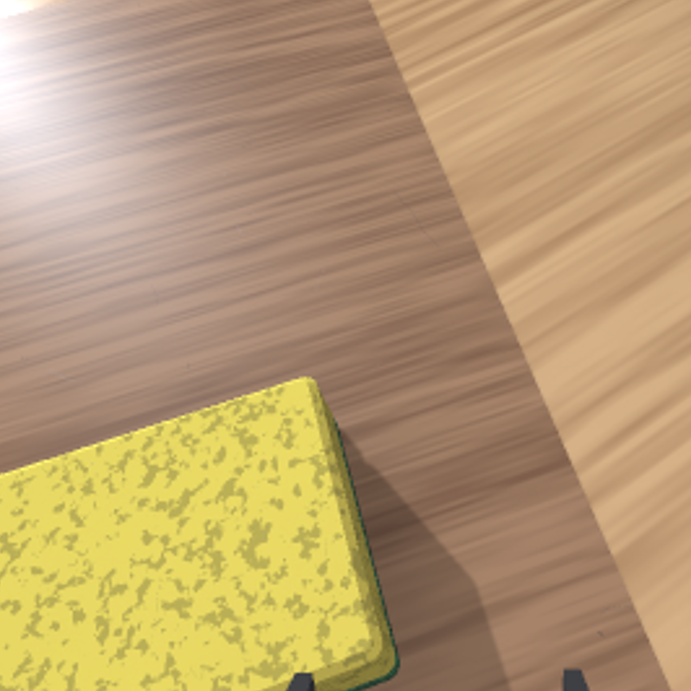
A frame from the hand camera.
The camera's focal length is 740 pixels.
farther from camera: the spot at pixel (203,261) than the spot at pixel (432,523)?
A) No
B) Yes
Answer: B)
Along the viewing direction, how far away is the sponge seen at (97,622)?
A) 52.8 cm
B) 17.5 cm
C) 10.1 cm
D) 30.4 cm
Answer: B)
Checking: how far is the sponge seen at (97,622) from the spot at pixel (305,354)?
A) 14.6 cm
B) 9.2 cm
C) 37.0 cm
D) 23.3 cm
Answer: B)
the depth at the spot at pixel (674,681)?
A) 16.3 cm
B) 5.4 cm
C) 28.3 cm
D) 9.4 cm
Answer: A)
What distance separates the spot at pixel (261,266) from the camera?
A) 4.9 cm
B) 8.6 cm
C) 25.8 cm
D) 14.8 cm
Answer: C)
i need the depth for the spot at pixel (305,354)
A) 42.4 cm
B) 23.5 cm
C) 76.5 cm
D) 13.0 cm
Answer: B)
